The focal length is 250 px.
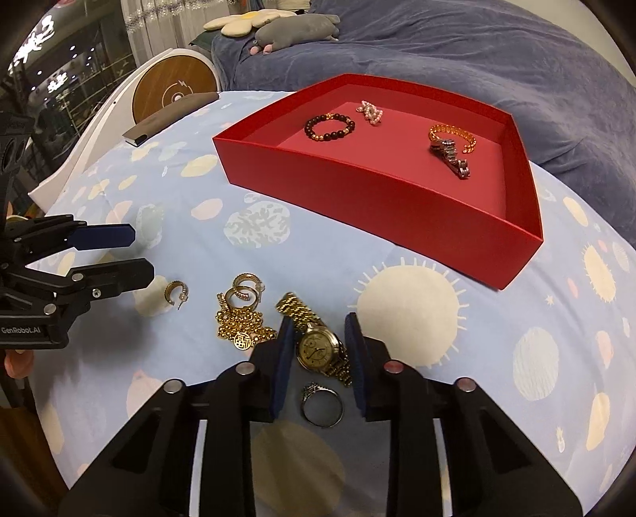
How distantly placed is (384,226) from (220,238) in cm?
11.5

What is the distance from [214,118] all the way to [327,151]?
246 mm

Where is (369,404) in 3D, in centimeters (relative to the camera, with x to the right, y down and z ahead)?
(1.6, 4.5, 6.5)

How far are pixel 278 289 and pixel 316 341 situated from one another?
1.66 inches

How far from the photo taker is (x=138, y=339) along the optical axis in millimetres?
125

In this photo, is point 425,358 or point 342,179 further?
point 342,179

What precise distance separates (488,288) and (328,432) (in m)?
0.125

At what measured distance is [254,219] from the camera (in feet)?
0.584

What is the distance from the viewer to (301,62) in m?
0.706

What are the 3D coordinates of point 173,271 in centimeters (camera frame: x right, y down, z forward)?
(-10.5, 1.0, 15.6)

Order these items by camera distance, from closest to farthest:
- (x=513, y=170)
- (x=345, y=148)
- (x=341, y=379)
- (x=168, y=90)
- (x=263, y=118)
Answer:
(x=341, y=379), (x=513, y=170), (x=263, y=118), (x=345, y=148), (x=168, y=90)

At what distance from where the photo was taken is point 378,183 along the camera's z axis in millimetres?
124

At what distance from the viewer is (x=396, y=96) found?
26.8 cm

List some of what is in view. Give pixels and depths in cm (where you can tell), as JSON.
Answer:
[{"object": "silver ring", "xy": [322, 406]}, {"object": "tablecloth", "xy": [483, 358], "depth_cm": 10.4}, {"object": "gold watch", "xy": [320, 347], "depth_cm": 11.2}, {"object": "gold chain", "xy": [243, 324]}, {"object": "dark watch", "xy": [451, 157], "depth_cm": 19.6}]

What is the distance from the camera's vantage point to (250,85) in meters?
0.873

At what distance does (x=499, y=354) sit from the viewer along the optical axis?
4.06 inches

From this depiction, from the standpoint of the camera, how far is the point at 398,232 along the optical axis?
0.470 ft

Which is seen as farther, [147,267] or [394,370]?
[147,267]
